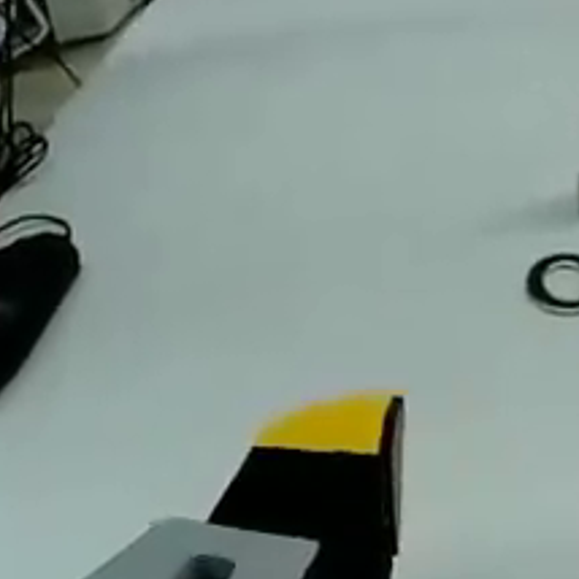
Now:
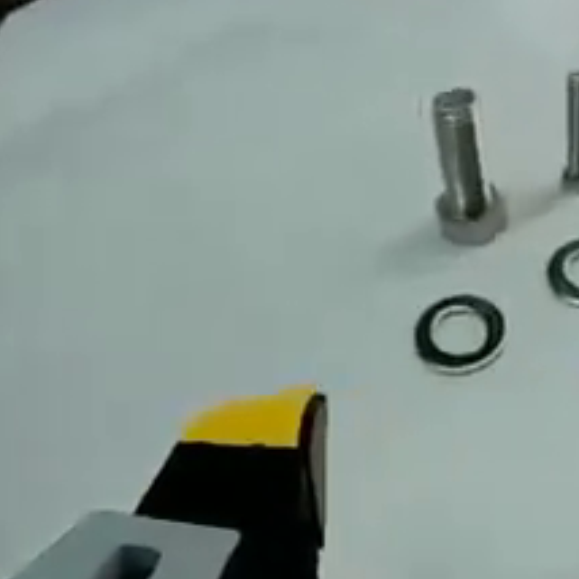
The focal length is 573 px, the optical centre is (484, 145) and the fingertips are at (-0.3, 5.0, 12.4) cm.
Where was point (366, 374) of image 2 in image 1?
[473, 300]
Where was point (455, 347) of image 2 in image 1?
[561, 294]
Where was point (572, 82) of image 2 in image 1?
out of view
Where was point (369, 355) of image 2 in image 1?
[478, 285]
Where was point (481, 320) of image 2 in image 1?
out of view
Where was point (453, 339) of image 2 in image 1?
[560, 287]
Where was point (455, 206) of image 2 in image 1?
out of view
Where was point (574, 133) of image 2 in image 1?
out of view
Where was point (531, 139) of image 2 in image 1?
out of view
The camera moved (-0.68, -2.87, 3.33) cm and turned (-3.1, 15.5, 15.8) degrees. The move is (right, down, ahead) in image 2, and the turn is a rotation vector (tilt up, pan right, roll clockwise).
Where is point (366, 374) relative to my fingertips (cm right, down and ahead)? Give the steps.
In image 1: (473, 300)
Lens distortion: too large to triangulate
Depth by eye ~ 20.6 cm
Right of the camera ~ -4.6 cm
Down from the camera ~ 8.9 cm
From the fingertips = (right, down, depth) - fingertips = (-4.6, 8.9, 20.6) - (-0.3, 5.0, 12.4) = (-4.3, 3.9, 8.2) cm
Would the fingertips close on that exact spot? no
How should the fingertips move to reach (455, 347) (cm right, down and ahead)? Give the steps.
In image 1: (561, 294)
Lens distortion: small
Corrected for the turn = (561, 294) rotated by (3.1, -15.5, -15.8) degrees = (440, 256)
Shift in y = 256 - 347 = -91 px
Pixels from centre = 256 - 145 = 111 px
Depth = (focal length * move down - pixels from centre * move ahead) / shift = (573 * (-2.87) - 111 * 3.33) / (-91) = (-1644.51 - 369.63) / (-91) = -2014.14 / (-91) = 22.1 cm
Right of the camera ~ -1.2 cm
Down from the camera ~ 8.2 cm
From the fingertips = (right, down, depth) - fingertips = (-1.2, 8.2, 22.1) - (-0.3, 5.0, 12.4) = (-0.9, 3.2, 9.7) cm
Would the fingertips close on that exact spot? no
